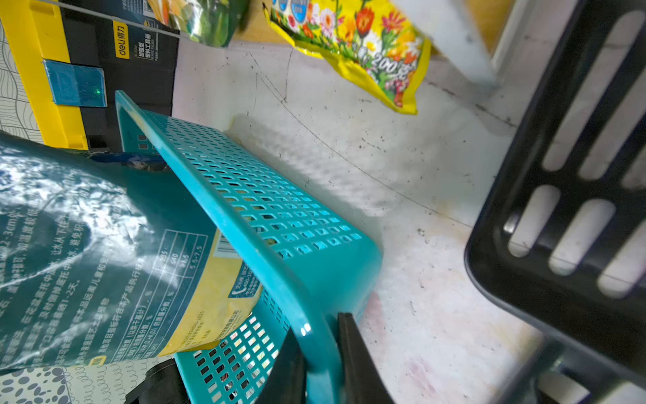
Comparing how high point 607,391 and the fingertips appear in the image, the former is lower.
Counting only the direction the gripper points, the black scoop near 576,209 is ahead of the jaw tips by 2.3 cm.
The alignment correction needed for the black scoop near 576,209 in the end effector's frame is 11.0 cm right and 4.0 cm up.
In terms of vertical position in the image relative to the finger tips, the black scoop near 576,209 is further up.
